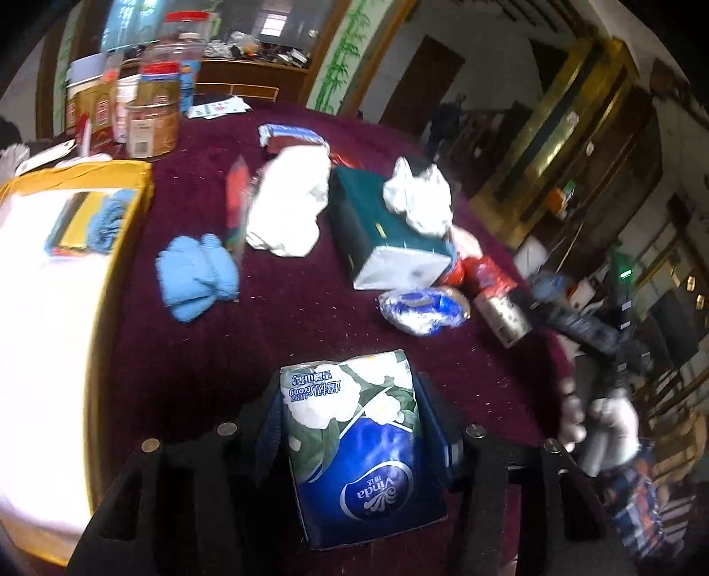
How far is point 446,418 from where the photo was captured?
0.082 m

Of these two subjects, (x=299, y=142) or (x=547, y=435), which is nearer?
(x=547, y=435)

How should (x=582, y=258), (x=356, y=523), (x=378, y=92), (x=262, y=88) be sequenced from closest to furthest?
(x=356, y=523) < (x=262, y=88) < (x=582, y=258) < (x=378, y=92)

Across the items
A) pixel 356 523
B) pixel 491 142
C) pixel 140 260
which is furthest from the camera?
pixel 491 142

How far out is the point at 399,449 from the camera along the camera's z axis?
0.295ft

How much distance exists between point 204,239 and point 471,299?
0.942ft

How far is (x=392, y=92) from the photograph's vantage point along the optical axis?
11.416 feet

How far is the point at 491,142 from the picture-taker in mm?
2712

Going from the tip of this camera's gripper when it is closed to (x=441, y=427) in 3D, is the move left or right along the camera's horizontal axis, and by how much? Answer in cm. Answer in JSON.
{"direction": "right", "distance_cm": 2.9}

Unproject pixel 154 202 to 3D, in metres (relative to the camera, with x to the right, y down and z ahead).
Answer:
(-0.204, -0.108, 0.215)

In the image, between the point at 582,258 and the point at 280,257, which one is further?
the point at 582,258

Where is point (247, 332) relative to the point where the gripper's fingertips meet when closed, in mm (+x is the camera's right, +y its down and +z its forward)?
(-71, -17, 49)

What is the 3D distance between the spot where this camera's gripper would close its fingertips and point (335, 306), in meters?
0.100

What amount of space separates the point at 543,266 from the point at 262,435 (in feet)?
9.526

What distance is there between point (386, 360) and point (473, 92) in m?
5.310

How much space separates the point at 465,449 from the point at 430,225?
7.59 inches

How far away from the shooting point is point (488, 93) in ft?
10.370

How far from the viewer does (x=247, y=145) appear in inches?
13.84

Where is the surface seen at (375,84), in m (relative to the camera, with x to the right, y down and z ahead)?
(0.400, -3.556, 3.294)

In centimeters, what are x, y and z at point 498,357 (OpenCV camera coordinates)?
(16.4, 5.7, 26.5)

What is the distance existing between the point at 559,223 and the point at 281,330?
2.792 m

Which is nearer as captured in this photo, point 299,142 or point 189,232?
point 189,232

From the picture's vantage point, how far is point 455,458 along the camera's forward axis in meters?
0.067

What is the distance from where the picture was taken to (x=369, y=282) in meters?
0.241

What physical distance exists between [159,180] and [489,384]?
0.426 metres

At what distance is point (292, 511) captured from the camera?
12.1 centimetres

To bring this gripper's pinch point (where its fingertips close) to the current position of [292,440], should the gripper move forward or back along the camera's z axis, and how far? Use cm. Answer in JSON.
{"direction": "back", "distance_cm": 3.7}
